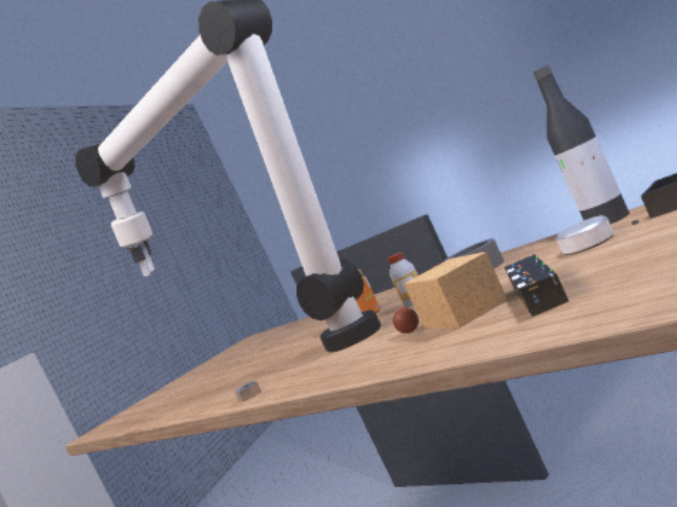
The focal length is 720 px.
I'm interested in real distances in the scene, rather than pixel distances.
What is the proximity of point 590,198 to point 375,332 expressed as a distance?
17.62 inches

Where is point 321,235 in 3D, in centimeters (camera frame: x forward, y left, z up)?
(130.6, 3.2, 3.2)

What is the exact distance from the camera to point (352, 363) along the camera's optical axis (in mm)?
1155

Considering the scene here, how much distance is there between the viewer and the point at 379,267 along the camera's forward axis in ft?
8.83

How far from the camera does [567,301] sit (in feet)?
3.05

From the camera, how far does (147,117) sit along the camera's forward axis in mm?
1440

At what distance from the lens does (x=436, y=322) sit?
43.90 inches

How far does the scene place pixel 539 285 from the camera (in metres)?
0.93

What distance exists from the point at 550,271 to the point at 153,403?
1139 mm

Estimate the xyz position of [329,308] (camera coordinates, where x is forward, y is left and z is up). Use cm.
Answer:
(129.9, 1.6, -9.9)

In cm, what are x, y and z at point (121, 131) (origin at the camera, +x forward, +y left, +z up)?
(149.9, 45.1, 25.3)

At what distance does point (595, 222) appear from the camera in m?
1.18

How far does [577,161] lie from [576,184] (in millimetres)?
41

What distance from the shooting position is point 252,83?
1.26m

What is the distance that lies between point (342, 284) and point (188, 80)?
1.553 ft

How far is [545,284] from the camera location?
931 mm

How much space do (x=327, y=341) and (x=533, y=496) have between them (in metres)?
1.51

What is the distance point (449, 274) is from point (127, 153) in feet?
2.66
